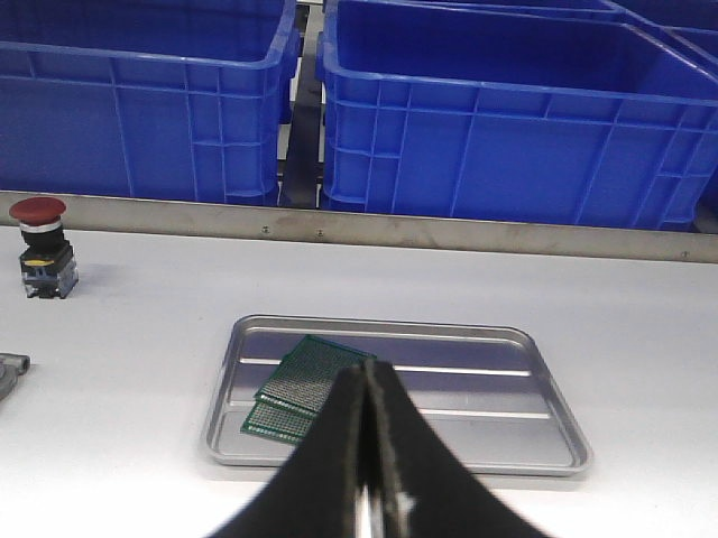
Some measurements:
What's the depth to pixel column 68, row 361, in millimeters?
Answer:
~393mm.
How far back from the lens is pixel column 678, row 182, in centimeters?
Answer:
~57.2cm.
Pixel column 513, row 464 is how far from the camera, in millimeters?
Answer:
~341mm.
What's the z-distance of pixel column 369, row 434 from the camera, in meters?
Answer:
~0.091m.
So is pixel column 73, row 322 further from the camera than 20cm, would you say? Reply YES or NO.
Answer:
YES.
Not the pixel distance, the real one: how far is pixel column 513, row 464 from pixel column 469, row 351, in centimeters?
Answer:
~11.1cm.
